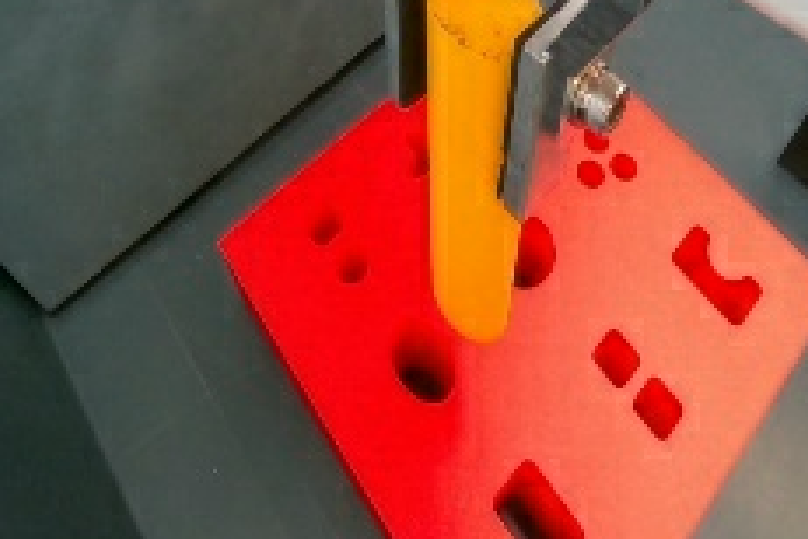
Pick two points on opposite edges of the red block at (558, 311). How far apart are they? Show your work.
Actual span ≈ 22.9 cm
Edges: (367, 503), (704, 166)
Apparent span = √((704 − 367)² + (503 − 166)²) = 477 px
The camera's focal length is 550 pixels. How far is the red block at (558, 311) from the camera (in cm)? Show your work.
Depth = focal length × actual span / apparent span = 550 × 22.9 / 477 = 26.4 cm
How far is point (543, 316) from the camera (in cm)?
27.3
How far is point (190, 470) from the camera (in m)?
0.289
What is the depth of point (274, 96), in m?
0.373
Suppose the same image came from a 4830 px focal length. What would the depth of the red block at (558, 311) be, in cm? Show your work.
Depth = focal length × actual span / apparent span = 4830 × 22.9 / 477 = 231.9 cm
